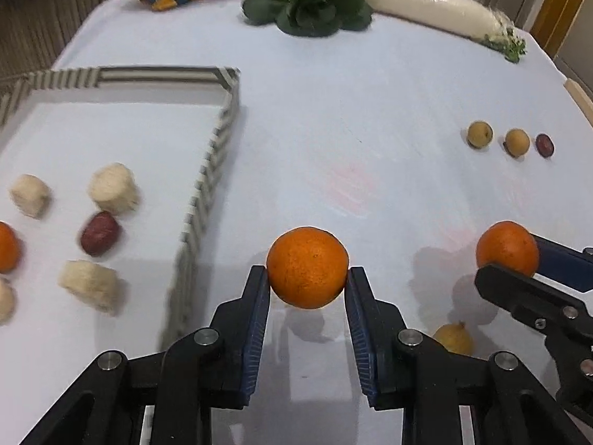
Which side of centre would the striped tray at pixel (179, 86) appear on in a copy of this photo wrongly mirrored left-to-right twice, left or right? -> left
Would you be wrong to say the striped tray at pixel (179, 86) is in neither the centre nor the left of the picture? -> yes
